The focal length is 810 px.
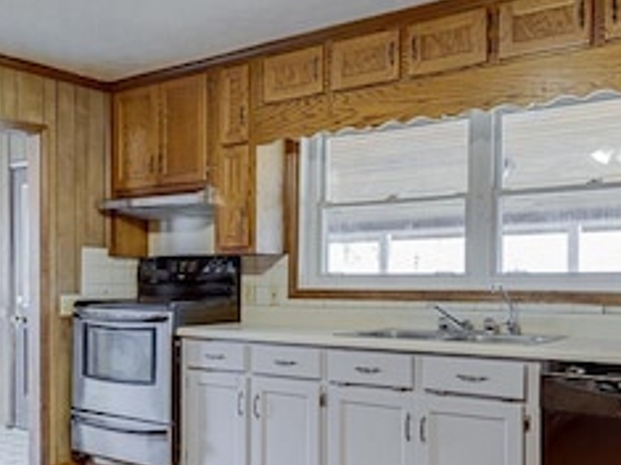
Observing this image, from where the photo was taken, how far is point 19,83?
14.3 feet

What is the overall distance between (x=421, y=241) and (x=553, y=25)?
3.72 feet

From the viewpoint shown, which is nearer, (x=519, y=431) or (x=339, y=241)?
(x=519, y=431)

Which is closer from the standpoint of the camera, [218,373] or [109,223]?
[218,373]

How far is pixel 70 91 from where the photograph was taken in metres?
4.71

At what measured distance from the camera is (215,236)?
4546 millimetres

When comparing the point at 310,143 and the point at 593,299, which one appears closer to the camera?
the point at 593,299

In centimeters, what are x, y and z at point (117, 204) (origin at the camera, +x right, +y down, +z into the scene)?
(-117, -17, 484)

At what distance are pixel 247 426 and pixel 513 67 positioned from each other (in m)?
1.98

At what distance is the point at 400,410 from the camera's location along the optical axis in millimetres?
3579

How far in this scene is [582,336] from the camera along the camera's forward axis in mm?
3825

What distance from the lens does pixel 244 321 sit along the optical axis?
4.67m

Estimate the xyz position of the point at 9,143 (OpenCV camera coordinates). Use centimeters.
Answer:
(-234, -71, 608)

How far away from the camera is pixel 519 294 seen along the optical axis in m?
4.00

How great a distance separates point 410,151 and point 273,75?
797mm

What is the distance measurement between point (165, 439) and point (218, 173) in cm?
149

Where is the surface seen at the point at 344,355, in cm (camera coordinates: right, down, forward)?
(13, 55, 372)

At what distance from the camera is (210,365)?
13.5 feet

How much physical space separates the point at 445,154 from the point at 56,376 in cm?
239

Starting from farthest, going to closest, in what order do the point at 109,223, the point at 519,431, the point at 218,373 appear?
the point at 109,223
the point at 218,373
the point at 519,431

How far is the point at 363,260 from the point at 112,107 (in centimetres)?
183

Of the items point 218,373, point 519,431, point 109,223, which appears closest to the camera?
point 519,431

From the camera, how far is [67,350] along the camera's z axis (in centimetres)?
456
